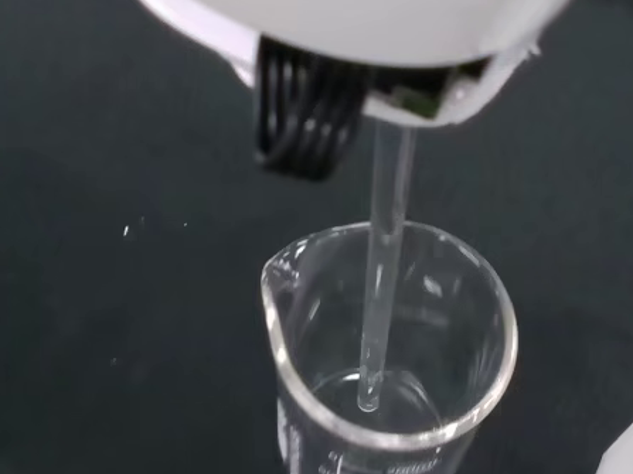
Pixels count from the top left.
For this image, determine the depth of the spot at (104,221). Approx. 364 millimeters.
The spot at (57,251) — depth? Approx. 355 millimeters.
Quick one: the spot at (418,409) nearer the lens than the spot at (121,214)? Yes.
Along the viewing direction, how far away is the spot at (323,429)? Approx. 222 millimeters.
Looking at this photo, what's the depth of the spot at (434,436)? Approx. 219 millimeters.
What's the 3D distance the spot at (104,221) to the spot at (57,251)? Approx. 22 millimeters.
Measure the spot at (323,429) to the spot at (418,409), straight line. Approx. 102 millimeters.
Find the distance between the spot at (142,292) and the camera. Approx. 346 millimeters.
